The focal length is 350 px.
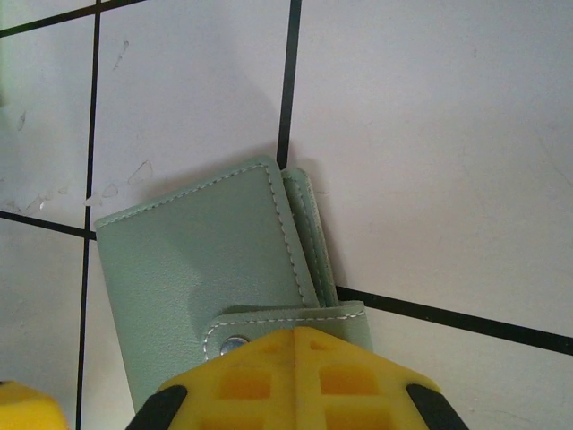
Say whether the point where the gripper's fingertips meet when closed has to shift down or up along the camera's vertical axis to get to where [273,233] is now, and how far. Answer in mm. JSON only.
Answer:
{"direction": "up", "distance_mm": 30}

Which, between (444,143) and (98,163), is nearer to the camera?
(444,143)

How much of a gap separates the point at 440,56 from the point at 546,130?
0.03m

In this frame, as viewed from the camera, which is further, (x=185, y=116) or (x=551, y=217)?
(x=185, y=116)

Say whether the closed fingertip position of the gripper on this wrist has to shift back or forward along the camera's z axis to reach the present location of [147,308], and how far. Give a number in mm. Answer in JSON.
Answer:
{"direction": "forward", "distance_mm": 20}

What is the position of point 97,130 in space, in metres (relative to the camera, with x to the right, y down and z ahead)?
(-0.084, -0.039, 0.156)

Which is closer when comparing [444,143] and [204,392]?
[204,392]

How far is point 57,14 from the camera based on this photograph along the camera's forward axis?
168 millimetres

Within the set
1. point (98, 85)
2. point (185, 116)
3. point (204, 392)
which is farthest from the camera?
point (98, 85)

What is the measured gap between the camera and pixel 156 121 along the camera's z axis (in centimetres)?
13.7

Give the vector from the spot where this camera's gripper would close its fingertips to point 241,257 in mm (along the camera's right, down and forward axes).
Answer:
(-15, -23, 8)

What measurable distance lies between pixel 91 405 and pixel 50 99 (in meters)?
0.15

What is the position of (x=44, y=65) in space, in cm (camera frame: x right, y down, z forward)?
(-12.1, -7.6, 17.5)

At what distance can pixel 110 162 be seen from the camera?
0.15m

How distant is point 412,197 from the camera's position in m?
0.09

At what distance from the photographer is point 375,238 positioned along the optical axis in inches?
3.82

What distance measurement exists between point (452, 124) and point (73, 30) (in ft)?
0.56

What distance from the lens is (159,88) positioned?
0.14 metres

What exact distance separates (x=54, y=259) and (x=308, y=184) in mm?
146

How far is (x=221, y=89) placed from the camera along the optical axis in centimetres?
12.1

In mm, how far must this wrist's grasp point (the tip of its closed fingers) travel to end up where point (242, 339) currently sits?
14

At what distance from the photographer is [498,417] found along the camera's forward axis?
0.08 m

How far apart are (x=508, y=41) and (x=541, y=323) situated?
2.56 inches

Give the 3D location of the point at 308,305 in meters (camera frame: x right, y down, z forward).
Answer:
(0.006, 0.023, 0.094)

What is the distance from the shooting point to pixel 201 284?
0.345ft

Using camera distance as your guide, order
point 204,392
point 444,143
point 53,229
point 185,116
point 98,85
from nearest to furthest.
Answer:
point 204,392, point 444,143, point 185,116, point 98,85, point 53,229

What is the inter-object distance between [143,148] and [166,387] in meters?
0.10
